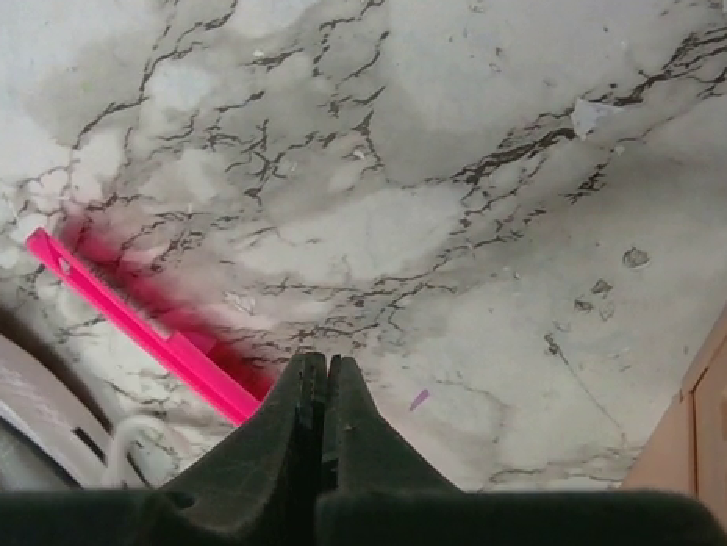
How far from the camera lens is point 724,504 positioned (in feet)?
0.43

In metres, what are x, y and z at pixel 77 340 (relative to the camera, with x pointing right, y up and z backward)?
(-0.114, -0.027, -0.267)

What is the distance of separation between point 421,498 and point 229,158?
6.64 inches

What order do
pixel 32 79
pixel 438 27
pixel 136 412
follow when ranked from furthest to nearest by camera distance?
pixel 136 412 > pixel 32 79 > pixel 438 27

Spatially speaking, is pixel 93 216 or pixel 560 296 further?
pixel 93 216

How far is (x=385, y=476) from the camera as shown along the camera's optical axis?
80mm

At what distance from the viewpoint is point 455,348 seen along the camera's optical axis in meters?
0.20

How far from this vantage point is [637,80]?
5.57 inches

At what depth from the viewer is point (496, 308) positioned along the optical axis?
18.6 centimetres

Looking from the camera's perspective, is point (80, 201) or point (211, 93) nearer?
point (211, 93)

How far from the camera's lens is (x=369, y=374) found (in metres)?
0.22

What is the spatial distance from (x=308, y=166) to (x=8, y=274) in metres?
0.15

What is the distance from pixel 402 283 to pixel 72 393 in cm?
17.5

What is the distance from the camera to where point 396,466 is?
8.3 cm

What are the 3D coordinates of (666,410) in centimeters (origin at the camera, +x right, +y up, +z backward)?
(8.2, -3.7, -18.4)

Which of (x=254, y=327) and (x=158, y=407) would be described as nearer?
(x=254, y=327)

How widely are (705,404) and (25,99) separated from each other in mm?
208

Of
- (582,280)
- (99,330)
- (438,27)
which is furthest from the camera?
(99,330)

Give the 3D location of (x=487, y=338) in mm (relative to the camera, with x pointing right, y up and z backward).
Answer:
(35, -19, -193)

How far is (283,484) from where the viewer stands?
3.10 inches

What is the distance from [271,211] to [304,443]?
11.2 cm

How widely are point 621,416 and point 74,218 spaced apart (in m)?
0.18

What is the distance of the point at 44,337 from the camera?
27.5 cm
